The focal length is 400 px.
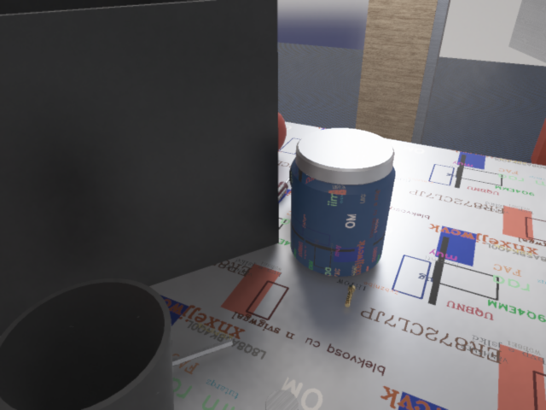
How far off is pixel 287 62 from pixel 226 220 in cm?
404.8

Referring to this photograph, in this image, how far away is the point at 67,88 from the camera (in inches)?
9.86

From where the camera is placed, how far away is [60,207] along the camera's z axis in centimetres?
28.4

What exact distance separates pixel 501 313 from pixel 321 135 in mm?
206

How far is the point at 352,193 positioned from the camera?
0.31 meters

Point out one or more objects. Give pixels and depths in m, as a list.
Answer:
- jar [340,200]: 0.311 m

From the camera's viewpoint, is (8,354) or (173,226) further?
(173,226)

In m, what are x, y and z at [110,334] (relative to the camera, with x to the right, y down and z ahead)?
(-0.095, 0.076, 0.236)

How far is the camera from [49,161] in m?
0.27

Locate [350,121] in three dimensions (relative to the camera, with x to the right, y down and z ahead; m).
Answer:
(0.528, -0.569, 2.760)

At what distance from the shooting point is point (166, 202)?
1.055ft

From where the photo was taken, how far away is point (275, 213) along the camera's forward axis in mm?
382

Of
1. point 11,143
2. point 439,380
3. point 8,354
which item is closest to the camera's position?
point 8,354

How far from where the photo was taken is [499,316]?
0.32 metres

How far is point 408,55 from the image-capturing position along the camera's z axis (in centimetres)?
213.4

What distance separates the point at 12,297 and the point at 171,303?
116 mm

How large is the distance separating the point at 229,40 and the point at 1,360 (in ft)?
0.75
